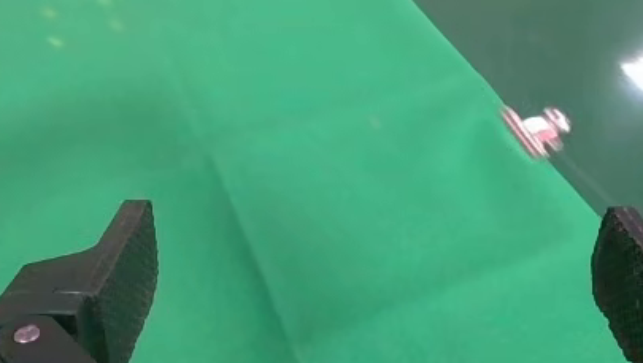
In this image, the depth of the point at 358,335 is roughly 0.631m.
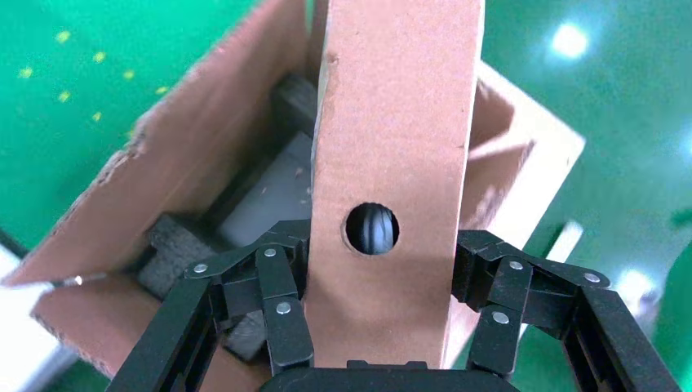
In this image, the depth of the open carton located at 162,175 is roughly 0.390m.
